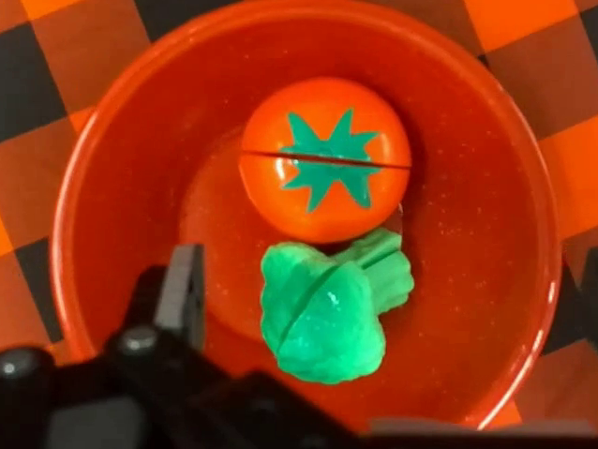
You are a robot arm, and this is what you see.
Operator: Pretend the robot grabs the toy tomato located at (x=323, y=159) and brings it to the red bowl located at (x=153, y=197). Does the gripper carry it left or right in the frame?
a. right
b. left
Robot: b. left
Operator: Does the toy tomato located at (x=323, y=159) have a width larger than 0.1 m?
a. No
b. Yes
Robot: a. No
